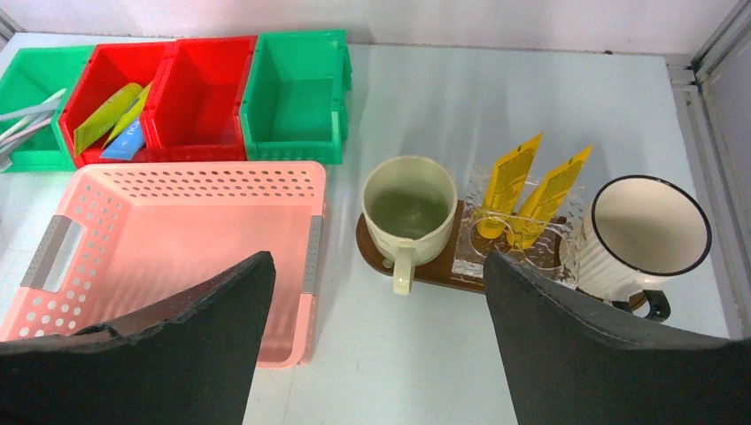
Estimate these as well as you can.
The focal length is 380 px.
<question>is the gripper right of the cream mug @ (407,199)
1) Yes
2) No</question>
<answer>2</answer>
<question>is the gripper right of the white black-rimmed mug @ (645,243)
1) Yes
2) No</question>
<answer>2</answer>
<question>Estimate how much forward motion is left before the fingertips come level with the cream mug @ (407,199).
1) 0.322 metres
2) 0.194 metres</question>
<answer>2</answer>
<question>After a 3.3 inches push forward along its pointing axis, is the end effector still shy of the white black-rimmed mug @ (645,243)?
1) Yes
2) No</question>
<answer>1</answer>
